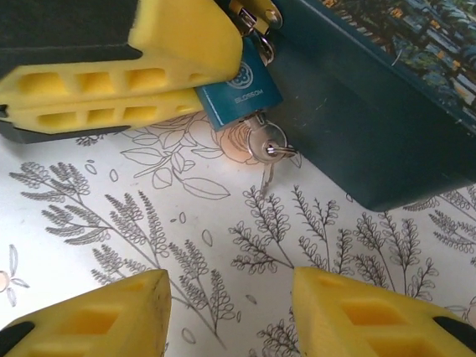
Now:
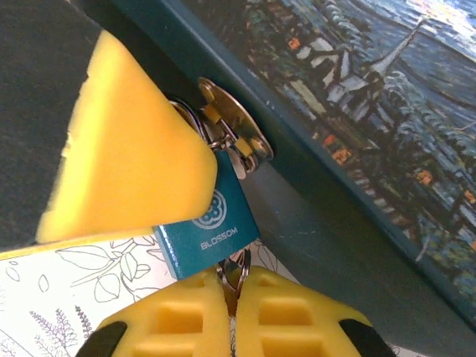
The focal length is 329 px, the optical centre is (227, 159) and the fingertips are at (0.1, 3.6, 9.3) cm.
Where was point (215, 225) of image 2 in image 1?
[245, 86]
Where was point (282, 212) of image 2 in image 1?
[300, 94]
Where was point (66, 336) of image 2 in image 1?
[134, 212]
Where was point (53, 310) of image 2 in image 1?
[122, 194]
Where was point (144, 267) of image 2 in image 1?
[190, 163]
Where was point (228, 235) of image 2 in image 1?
[256, 94]
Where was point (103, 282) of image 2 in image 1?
[159, 174]
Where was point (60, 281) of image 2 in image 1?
[126, 174]
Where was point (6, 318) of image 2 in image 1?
[89, 200]
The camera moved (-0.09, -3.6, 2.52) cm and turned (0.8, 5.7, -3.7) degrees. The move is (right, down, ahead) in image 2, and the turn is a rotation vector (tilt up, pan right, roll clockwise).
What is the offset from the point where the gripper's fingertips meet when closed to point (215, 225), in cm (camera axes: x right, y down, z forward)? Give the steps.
In image 1: (245, 86)
Lens distortion: small
Without the rotation = (245, 86) rotated by (-0.8, -5.7, 3.7) degrees = (217, 91)
Parallax in y = 91 - 225 = -134 px
Pixels from centre = 91 - 159 = -68 px
Depth = (focal length * move down - pixels from centre * move ahead) / parallax = (329 * (-3.6) - (-68) * 2.52) / (-134) = (-1184.4 - (-171.36)) / (-134) = -1013.04 / (-134) = 7.6 cm
Right of the camera = (x - centre x) * depth / focal length = (215 - 227) * 7.6 / 329 = -0.3 cm
Down from the camera = (y - centre y) * depth / focal length = (225 - 159) * 7.6 / 329 = 1.5 cm
From the fingertips = (right, down, depth) - fingertips = (-0.3, 1.5, 7.6) - (0.1, 3.6, 9.3) = (-0.4, -2.1, -1.7) cm
Between the fingers? no
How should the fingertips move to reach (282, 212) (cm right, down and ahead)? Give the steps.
In image 1: (300, 94)
Lens distortion: small
Without the rotation = (300, 94) rotated by (-0.8, -5.7, 3.7) degrees = (270, 104)
Parallax in y = 104 - 212 = -108 px
Pixels from centre = 104 - 159 = -55 px
Depth = (focal length * move down - pixels from centre * move ahead) / parallax = (329 * (-3.6) - (-55) * 2.52) / (-108) = (-1184.4 - (-138.6)) / (-108) = -1045.8 / (-108) = 9.7 cm
Right of the camera = (x - centre x) * depth / focal length = (282 - 227) * 9.7 / 329 = 1.6 cm
Down from the camera = (y - centre y) * depth / focal length = (212 - 159) * 9.7 / 329 = 1.6 cm
From the fingertips = (right, down, depth) - fingertips = (1.6, 1.6, 9.7) - (0.1, 3.6, 9.3) = (1.5, -2.0, 0.4) cm
Between the fingers? maybe
